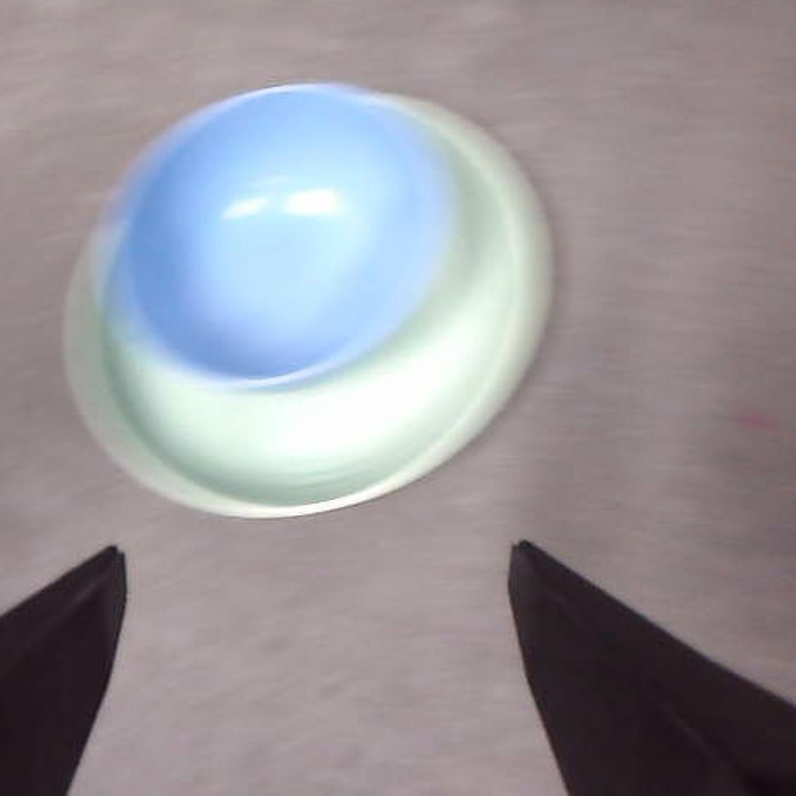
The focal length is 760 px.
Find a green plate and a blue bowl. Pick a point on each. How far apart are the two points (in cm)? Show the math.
Green plate: pixel (322, 431), depth ≈ 32.9 cm
Blue bowl: pixel (276, 232), depth ≈ 37.1 cm
Difference in the image plane ≈ 9.7 cm
Depth difference = 37.1 - 32.9 = 4.2 cm
Total distance = √(difference in the image plane² + depth difference²) = √(9.7² + 4.2²) = 10.6 cm
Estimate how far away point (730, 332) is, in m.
0.32
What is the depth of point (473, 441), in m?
0.32
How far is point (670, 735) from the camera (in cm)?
7.6
